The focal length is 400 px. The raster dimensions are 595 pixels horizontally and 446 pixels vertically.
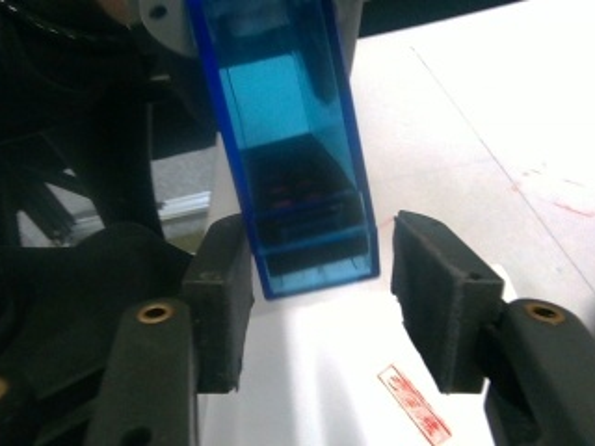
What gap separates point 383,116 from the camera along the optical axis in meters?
0.33

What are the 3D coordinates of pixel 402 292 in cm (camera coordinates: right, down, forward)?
(2.6, 1.8, 10.2)

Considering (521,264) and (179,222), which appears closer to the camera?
(521,264)

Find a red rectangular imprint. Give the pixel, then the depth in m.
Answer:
(415, 402), 0.168 m

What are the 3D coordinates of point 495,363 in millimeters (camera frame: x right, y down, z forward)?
(35, 25, 72)

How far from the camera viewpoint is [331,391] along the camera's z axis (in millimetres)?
177

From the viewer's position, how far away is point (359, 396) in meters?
0.17

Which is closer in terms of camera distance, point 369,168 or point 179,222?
point 369,168

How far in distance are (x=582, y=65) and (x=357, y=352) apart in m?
0.30

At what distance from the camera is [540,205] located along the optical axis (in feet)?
0.76

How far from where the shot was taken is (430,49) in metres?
0.39

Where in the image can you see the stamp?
(294, 140)

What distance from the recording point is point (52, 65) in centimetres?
25.7

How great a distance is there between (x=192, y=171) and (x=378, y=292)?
1.32 m

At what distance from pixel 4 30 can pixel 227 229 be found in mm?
242

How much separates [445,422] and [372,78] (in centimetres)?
30.0

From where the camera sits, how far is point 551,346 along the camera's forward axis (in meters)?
0.06

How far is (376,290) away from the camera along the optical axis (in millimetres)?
208

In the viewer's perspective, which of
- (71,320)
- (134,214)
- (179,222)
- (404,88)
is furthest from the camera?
(179,222)
